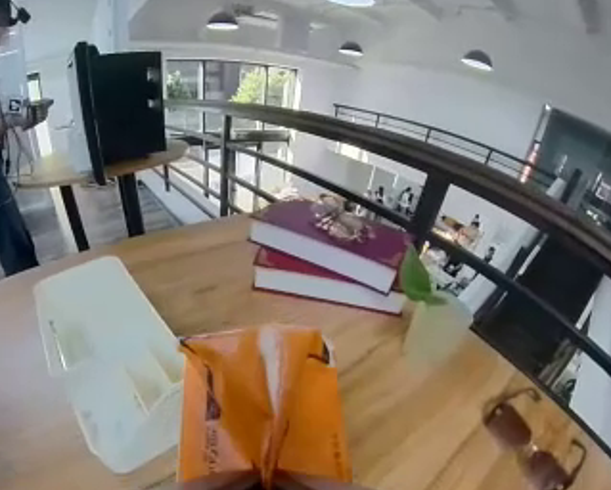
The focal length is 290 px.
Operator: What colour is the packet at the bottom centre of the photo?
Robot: The packet is orange.
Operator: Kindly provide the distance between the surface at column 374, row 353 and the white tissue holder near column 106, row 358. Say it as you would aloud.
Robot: thirty-five centimetres
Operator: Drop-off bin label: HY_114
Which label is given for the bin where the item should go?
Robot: The item should go in the bin labelled HY_114.
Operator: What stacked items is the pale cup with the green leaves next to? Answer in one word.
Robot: Books
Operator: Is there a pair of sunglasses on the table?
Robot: Yes, there is.
